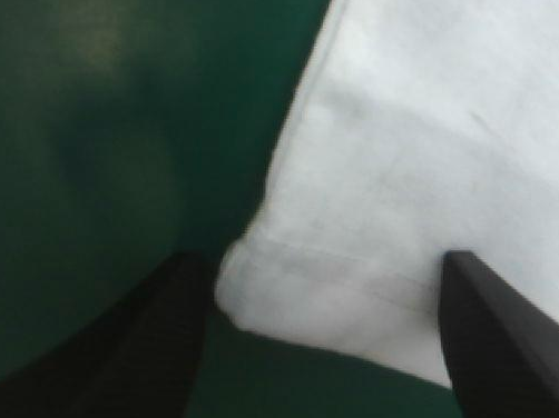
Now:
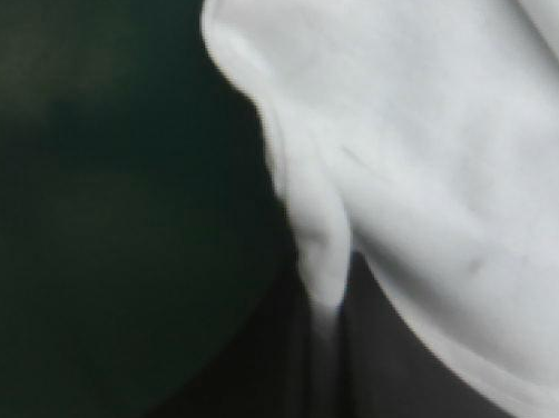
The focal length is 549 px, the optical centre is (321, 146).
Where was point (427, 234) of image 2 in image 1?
[542, 195]
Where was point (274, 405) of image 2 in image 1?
on the gripper
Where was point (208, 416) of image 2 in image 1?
on the gripper
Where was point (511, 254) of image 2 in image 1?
out of view
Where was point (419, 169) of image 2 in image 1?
[544, 129]
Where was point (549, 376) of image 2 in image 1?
out of view
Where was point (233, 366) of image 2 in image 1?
on the gripper
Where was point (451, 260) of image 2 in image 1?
out of view
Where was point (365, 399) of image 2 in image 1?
on the gripper
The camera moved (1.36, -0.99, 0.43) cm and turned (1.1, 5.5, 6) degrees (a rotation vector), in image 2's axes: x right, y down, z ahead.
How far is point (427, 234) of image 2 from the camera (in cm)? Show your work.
In image 1: (542, 195)
Lens distortion: small
Without the rotation = (542, 195) rotated by (-1.1, -5.5, -6) degrees = (487, 184)
Shift in x = 487 - 427 = 60 px
Pixels from centre = 487 - 321 = 166 px
Depth = (focal length * move right - pixels from centre * move ahead) / shift = (549 * 1.36 - 166 * 0.43) / 60 = (746.64 - 71.38) / 60 = 675.26 / 60 = 11.3 cm
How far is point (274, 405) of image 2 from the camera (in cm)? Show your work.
In image 1: it moves with the camera, so can't triangulate
Depth by eye ~ 6.5 cm
